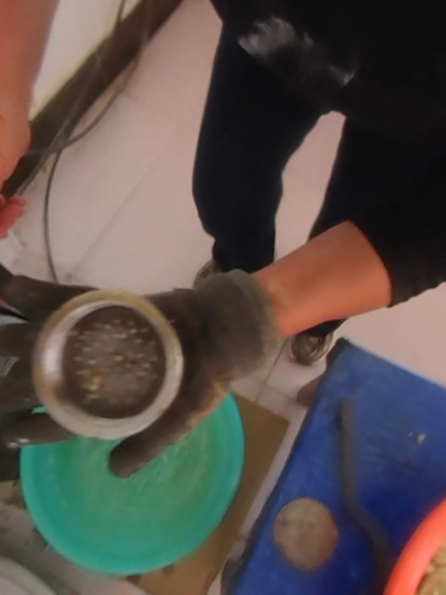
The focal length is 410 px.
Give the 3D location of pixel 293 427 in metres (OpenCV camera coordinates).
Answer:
(0.180, 0.331, 1.050)

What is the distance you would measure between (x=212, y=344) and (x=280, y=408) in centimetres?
80.0

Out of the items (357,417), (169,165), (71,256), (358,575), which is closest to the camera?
(358,575)

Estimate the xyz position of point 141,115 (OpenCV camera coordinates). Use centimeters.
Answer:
(-26.7, -59.3, 136.3)

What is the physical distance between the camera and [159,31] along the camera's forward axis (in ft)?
4.71

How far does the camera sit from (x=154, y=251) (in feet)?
4.29

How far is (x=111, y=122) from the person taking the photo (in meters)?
1.32

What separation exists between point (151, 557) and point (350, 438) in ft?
1.55

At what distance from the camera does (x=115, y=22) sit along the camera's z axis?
4.241ft

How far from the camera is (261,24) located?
0.886 feet

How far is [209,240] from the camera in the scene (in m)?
1.37

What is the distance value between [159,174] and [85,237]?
31.1 centimetres

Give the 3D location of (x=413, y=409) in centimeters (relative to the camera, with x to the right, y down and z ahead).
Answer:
(29.3, 17.3, 63.2)

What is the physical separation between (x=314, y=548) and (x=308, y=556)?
0.044ft

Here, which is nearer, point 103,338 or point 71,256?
point 103,338

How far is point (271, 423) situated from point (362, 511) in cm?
49.4

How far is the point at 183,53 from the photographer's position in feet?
4.76

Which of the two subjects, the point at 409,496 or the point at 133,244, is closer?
the point at 409,496

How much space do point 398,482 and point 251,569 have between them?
0.786 ft

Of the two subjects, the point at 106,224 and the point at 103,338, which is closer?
the point at 103,338

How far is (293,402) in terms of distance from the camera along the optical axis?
1067mm

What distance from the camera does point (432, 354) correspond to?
1.63 meters

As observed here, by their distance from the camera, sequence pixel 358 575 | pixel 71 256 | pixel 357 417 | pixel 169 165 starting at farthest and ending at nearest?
pixel 169 165, pixel 71 256, pixel 357 417, pixel 358 575
